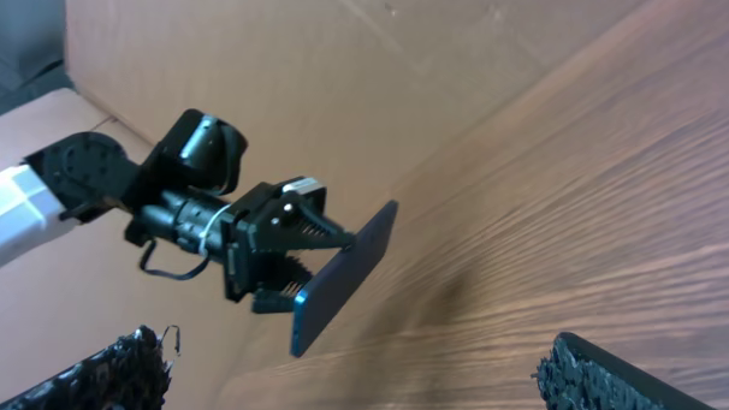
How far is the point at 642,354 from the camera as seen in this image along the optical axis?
229mm

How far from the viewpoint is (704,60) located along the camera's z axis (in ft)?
1.089

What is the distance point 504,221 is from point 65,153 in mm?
414

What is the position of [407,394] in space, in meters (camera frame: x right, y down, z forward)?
(0.041, 0.184, 0.377)

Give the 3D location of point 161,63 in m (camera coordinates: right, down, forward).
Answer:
(-0.438, -0.307, 0.837)

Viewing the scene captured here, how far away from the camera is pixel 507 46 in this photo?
0.562 metres

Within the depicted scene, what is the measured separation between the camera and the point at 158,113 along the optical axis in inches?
37.94

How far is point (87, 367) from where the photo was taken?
2.77 inches

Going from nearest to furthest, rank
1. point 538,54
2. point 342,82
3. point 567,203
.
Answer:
point 567,203 → point 538,54 → point 342,82

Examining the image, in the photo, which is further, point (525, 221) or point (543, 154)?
point (543, 154)

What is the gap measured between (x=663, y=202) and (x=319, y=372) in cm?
46.6

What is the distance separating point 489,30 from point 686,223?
397 millimetres

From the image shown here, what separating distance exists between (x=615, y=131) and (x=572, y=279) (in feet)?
0.527

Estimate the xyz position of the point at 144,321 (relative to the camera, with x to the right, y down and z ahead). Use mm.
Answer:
(-518, 275, 911)

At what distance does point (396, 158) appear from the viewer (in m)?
0.776

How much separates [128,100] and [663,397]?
1153 mm

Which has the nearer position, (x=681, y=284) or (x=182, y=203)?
(x=681, y=284)

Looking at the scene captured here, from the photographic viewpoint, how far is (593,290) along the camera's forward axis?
28.2 cm

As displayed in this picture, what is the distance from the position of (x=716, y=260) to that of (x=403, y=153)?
0.566 metres

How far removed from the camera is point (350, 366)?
1.646ft

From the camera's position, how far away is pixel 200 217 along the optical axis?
0.336 meters

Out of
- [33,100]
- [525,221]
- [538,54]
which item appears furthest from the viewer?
[33,100]

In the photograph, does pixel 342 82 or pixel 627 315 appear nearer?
pixel 627 315
